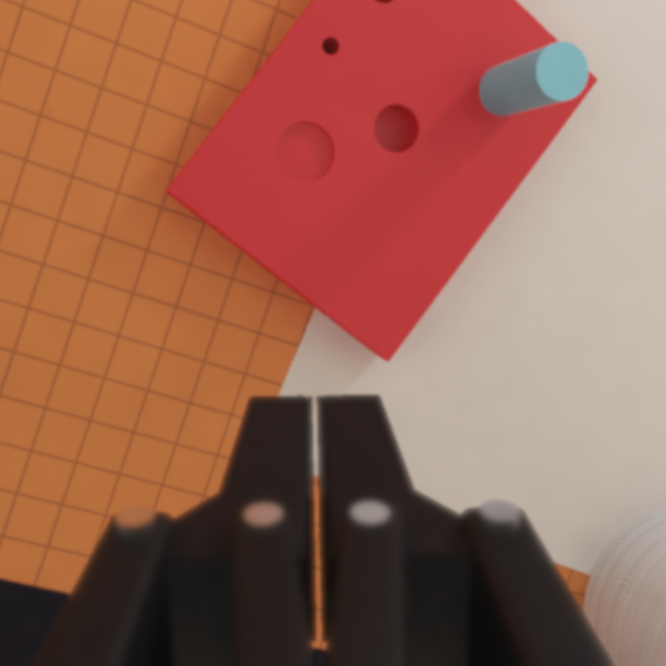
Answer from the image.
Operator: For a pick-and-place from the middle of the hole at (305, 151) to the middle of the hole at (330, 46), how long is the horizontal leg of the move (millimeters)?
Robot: 46
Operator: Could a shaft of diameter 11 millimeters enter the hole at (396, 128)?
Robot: Yes
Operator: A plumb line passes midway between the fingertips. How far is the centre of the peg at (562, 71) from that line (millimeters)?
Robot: 169
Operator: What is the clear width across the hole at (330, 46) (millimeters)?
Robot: 8
